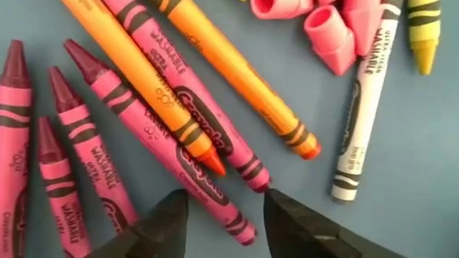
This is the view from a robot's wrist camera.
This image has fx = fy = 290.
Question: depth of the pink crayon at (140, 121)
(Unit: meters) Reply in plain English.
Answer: Relative to the camera, the pink crayon at (140, 121) sits at a depth of 0.089 m.

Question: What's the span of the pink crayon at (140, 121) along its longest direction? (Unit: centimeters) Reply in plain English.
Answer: A ruler laid along the pink crayon at (140, 121) would read about 9.1 cm.

